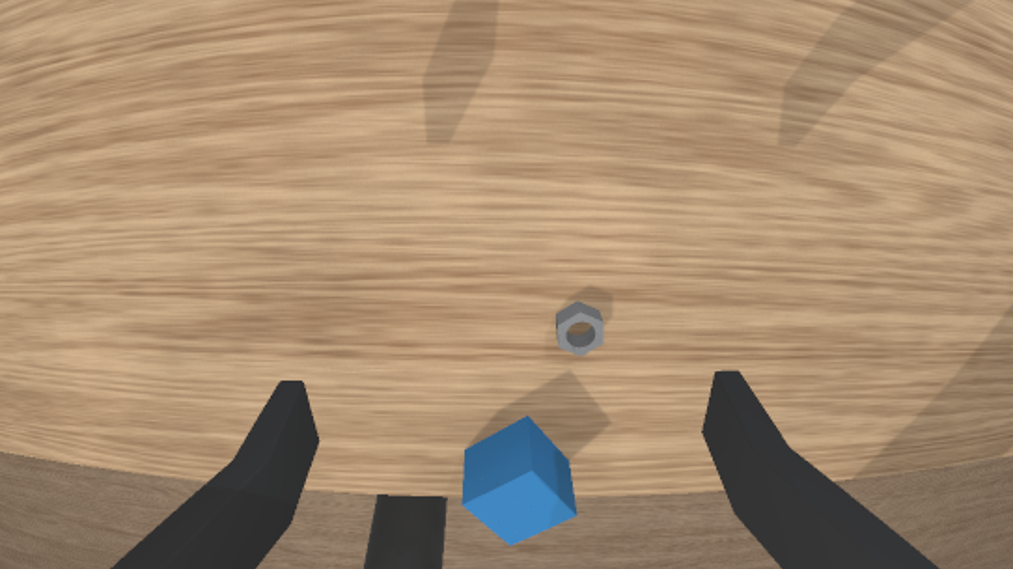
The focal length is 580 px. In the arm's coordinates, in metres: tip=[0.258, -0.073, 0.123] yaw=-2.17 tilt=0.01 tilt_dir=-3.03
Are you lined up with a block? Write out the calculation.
Block: at (517, 482)
Going straight down, the gripper lands at: (504, 277)
Offset right in the image ≈ 0.002 m
Offset up in the image ≈ -0.067 m
Image right, in the arm's axes = (cos(yaw), sin(yaw)) = (cos(-2.17), sin(-2.17)) = (-0.564, -0.826)
Image up, in the arm's axes = (-sin(yaw), cos(yaw)) = (0.826, -0.564)
Move = offset right * image right + offset up * image up = 0.002 * (-0.564, -0.826) + (-0.067) * (0.826, -0.564) = (-0.056, 0.036) m
Target = tip + move = (0.258, -0.073) + (-0.056, 0.036) = (0.202, -0.037) m
Distance to move = sqrt((-0.056)^2 + 0.036^2) = 0.067 m
Lined up (within 0.02 m)? 0.067 >= 0.02, so no
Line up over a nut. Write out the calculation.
Nut: at (584, 338)
Going straight down, the gripper lands at: (504, 277)
Offset right in the image ≈ 0.029 m
Offset up in the image ≈ -0.024 m
Image right, in the arm's axes = (cos(yaw), sin(yaw)) = (cos(-2.17), sin(-2.17)) = (-0.564, -0.826)
Image up, in the arm's axes = (-sin(yaw), cos(yaw)) = (0.826, -0.564)
Move = offset right * image right + offset up * image up = 0.029 * (-0.564, -0.826) + (-0.024) * (0.826, -0.564) = (-0.036, -0.010) m
Target = tip + move = (0.258, -0.073) + (-0.036, -0.010) = (0.222, -0.083) m
Distance to move = sqrt((-0.036)^2 + (-0.010)^2) = 0.037 m
Lined up already (within 0.02 m)? 0.037 >= 0.02, so no
